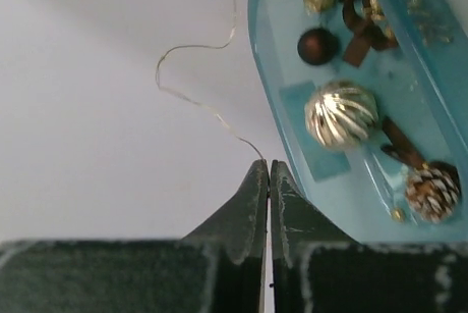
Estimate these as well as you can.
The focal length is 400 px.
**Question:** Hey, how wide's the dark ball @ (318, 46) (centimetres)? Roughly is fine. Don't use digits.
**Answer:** four centimetres

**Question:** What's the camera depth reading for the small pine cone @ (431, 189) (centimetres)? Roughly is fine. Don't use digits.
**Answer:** thirty-three centimetres

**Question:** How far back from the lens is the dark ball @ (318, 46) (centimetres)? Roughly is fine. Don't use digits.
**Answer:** forty-six centimetres

